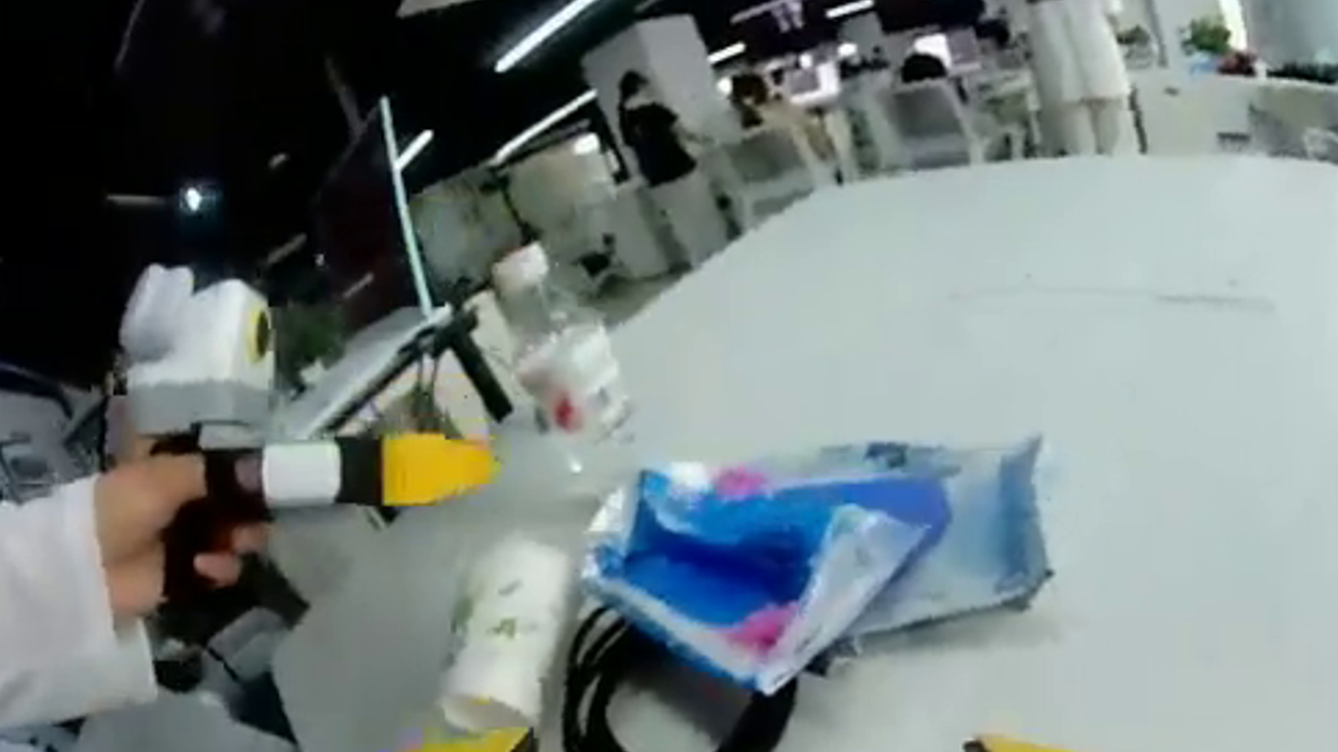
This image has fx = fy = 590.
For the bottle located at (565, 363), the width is 6.4 centimetres.
